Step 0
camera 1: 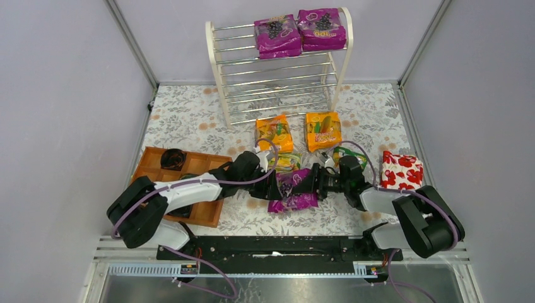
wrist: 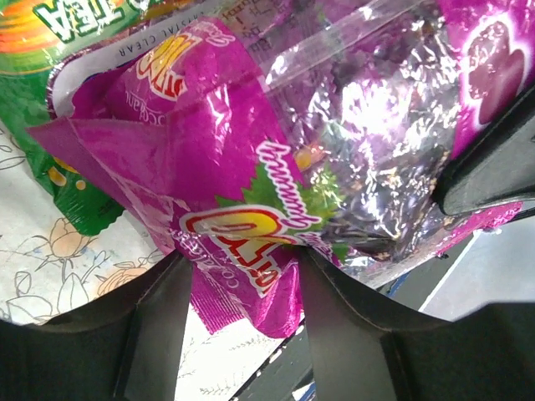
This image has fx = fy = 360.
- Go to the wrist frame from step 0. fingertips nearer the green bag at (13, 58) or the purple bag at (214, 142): the purple bag
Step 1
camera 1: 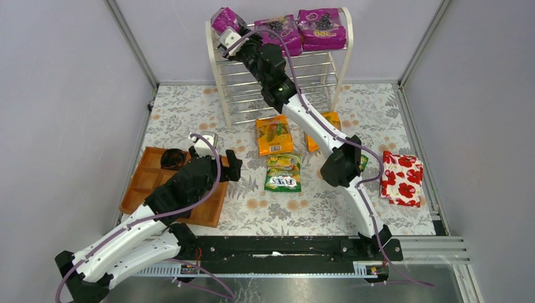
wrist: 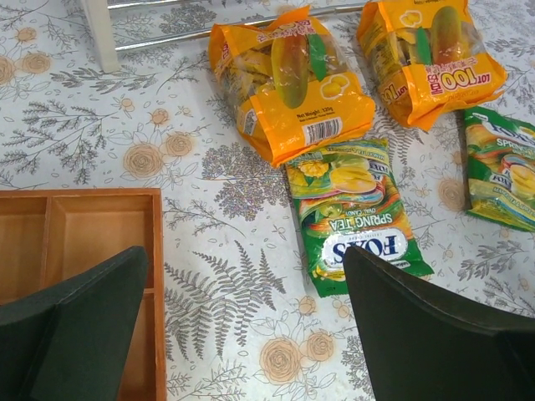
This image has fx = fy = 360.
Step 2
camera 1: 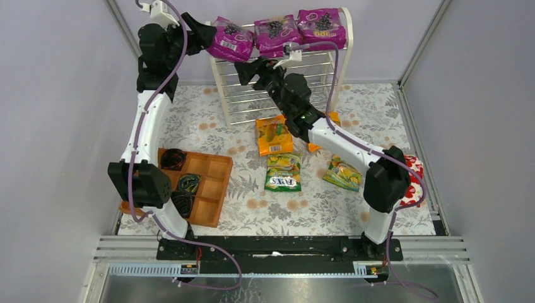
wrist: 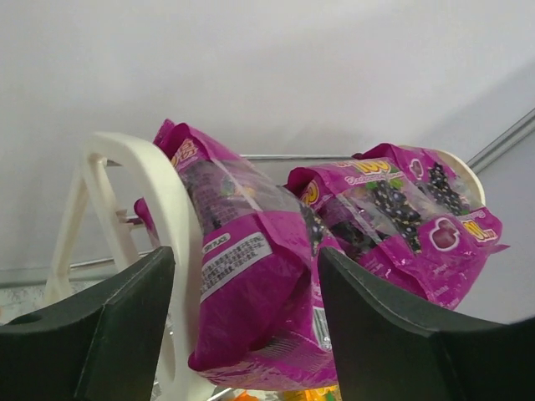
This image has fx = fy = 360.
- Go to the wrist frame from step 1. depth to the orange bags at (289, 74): 36.2 centimeters
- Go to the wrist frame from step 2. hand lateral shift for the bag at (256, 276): right by 0.4 centimeters
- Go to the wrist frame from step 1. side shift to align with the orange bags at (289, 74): right by 3.9 centimeters
